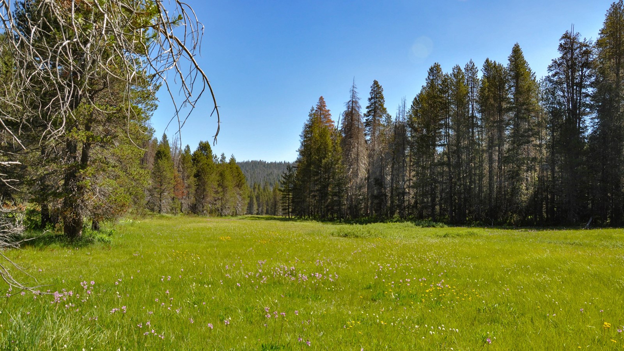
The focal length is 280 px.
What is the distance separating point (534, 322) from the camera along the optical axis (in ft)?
14.9

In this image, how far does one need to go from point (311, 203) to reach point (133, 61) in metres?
55.6

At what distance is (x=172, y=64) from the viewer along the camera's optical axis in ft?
6.61

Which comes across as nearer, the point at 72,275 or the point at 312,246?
the point at 72,275

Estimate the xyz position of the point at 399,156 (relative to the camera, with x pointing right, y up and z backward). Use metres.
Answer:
(14.44, 3.17, -45.72)

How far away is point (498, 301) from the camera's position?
5566 mm

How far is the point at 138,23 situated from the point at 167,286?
18.0ft

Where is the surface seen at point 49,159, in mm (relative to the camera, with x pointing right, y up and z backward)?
(-11193, 690, -11867)

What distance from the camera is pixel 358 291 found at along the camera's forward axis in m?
6.26

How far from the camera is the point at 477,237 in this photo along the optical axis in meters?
18.3

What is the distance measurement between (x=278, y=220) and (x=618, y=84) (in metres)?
43.2

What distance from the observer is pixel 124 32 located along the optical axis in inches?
93.2

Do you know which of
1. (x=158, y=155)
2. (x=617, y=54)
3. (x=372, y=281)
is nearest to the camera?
(x=372, y=281)

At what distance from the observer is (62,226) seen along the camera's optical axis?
14.8 meters

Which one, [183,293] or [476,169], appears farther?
[476,169]

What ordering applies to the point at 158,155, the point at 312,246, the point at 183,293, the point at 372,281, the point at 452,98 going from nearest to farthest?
the point at 183,293 < the point at 372,281 < the point at 312,246 < the point at 452,98 < the point at 158,155

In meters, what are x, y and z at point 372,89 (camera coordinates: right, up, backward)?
(9.57, 13.65, -44.22)

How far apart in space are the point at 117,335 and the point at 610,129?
3964 centimetres

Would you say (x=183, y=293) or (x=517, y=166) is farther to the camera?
(x=517, y=166)

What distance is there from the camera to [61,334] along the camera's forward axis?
3.27 m

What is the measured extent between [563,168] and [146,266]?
125 ft

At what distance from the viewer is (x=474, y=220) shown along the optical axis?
119 ft

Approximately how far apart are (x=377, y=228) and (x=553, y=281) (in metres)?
16.2
